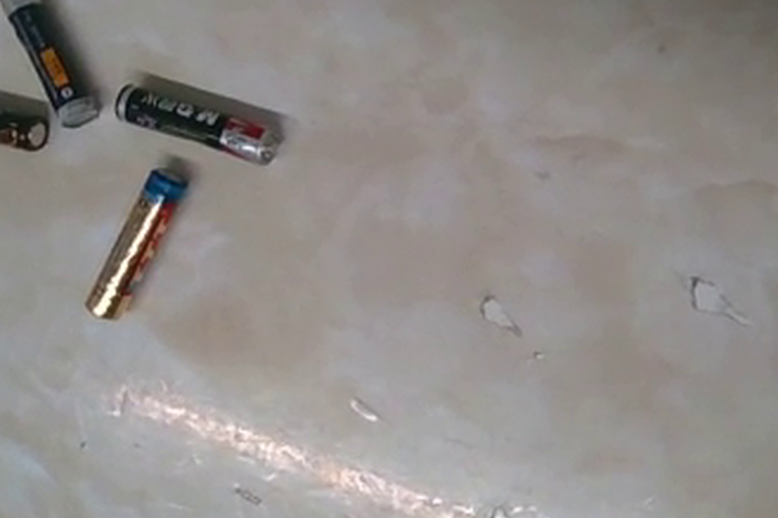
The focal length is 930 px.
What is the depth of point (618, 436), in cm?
23.0
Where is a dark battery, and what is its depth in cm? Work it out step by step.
Location: (154, 109)
Endpoints: (116, 98), (276, 149)
Size in pixels = √((276 − 116)² + (149 − 98)²) = 168 px
Real size ≈ 4.4 cm
Distance = focal length × real size / size in pixels = 930 × 4.4 / 168 = 24.4 cm
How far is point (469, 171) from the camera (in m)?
0.232
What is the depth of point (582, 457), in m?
0.232
